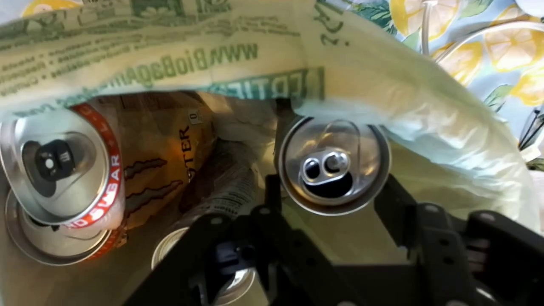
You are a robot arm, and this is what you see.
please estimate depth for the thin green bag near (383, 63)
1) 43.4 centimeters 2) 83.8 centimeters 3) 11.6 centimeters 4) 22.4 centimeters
3

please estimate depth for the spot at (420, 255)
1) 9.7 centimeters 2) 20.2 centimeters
1

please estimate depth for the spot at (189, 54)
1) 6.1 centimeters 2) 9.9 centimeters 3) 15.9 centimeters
2

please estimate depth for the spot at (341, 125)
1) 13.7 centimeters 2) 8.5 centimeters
1

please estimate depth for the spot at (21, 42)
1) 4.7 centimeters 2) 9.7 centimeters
2

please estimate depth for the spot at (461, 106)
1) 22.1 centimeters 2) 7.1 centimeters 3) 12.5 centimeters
3

